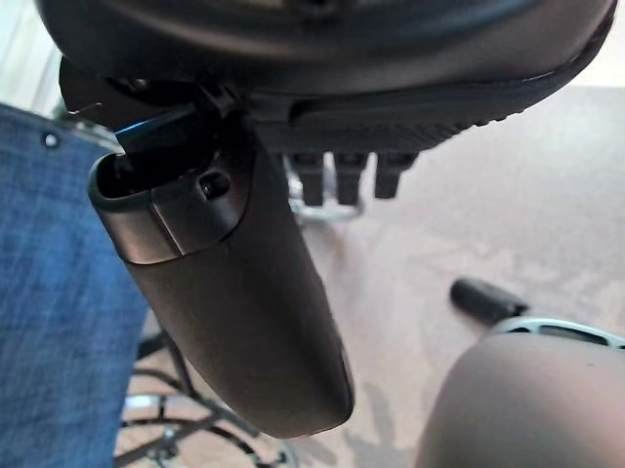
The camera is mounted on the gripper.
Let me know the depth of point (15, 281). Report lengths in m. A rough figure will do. Approx. 0.28m.
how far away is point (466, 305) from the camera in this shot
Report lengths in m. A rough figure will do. Approx. 0.55m.
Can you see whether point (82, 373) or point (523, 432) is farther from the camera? Point (82, 373).
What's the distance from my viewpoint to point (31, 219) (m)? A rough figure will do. Approx. 0.29m.
